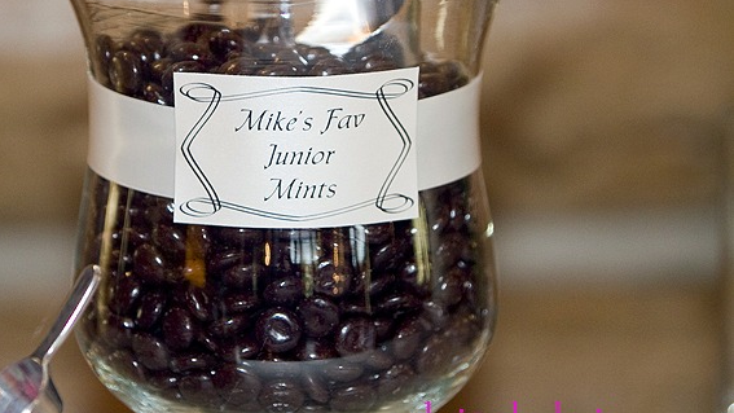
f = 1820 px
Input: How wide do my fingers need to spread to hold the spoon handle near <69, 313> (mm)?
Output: About 7 mm, judging by the image.
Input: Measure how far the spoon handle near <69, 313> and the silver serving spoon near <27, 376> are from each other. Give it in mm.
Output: Estimated: 28 mm.
